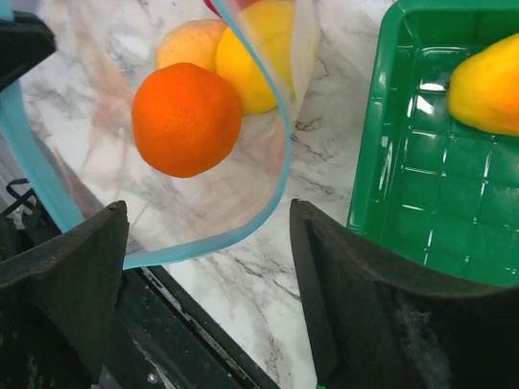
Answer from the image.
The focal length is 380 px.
With the photo rotated by one half turn, is the orange @ x=187, y=109 to the left or right of the yellow fruit @ x=487, y=96?
A) right
B) left
A)

If this shot were printed on clear film and looked at from the back, would the yellow fruit @ x=487, y=96 appear on the right or left of the orange @ x=187, y=109?
A) right
B) left
B)

